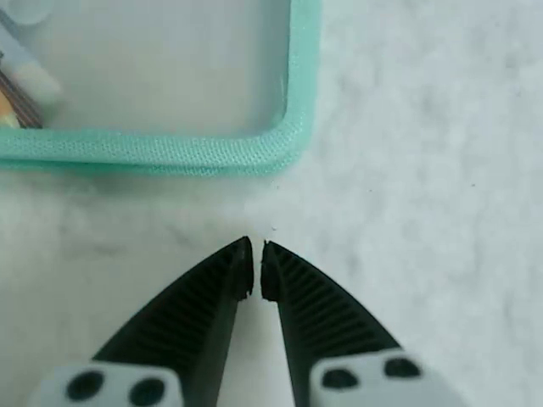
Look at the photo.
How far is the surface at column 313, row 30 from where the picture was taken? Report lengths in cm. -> 14.8 centimeters.
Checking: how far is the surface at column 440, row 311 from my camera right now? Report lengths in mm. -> 141 millimeters.
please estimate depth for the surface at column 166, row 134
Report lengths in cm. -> 15.3 centimeters.
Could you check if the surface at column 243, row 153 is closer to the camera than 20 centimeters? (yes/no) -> Yes.
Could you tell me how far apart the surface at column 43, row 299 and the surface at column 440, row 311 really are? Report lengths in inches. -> 5.9 inches.
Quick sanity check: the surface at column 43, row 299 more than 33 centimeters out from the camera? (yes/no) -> No.
